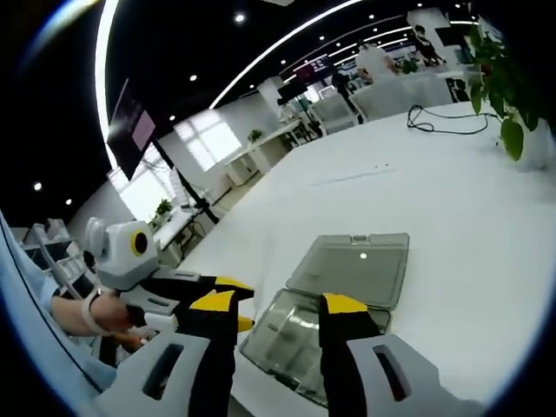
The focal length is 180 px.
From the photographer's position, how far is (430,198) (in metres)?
0.258

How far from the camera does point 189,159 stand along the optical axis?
4.416m

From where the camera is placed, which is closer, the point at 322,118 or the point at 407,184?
the point at 407,184

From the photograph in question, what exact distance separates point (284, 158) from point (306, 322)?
3.482ft

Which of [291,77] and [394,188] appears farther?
[291,77]

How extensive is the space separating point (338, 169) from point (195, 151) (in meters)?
4.911

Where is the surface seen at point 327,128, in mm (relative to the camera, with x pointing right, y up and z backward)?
(581, 1022, -2001)

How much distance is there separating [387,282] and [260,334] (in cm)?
18.0

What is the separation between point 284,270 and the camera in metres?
0.348

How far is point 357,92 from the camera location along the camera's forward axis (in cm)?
130.8

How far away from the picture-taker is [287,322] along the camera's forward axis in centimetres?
24.5

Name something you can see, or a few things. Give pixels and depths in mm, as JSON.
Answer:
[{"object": "box", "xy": [354, 265], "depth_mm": 240}]

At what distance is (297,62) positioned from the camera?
408.9 cm

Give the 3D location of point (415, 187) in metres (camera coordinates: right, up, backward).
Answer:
(0.286, 0.054, -0.304)

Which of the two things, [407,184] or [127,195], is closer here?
[407,184]

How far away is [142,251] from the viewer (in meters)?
0.152

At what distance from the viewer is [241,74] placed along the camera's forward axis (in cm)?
371.3

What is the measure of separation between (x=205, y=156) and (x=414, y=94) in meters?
4.964
